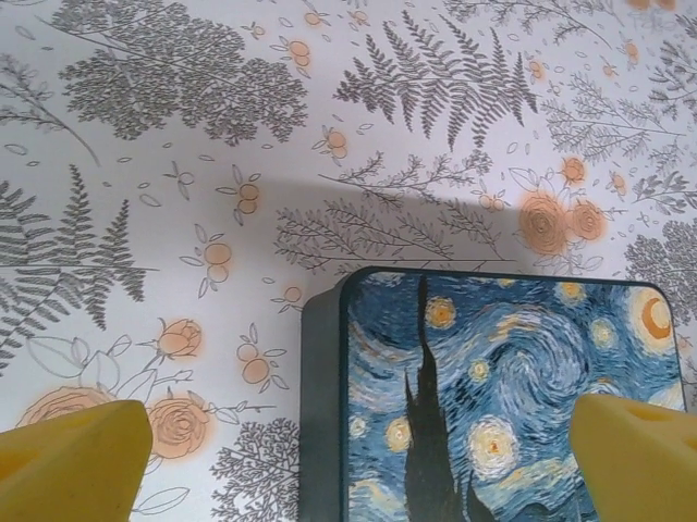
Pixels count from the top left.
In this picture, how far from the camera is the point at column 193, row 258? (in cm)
Somewhere near 20.8 centimeters.
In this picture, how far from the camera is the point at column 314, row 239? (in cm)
Somewhere near 23.2 centimeters.
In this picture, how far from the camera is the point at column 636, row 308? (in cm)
Somewhere near 20.0 centimeters.
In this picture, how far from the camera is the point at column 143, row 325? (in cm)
Somewhere near 19.5 centimeters.
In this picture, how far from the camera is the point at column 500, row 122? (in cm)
Somewhere near 29.5 centimeters.
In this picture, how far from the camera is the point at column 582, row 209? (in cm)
Somewhere near 30.6 centimeters.
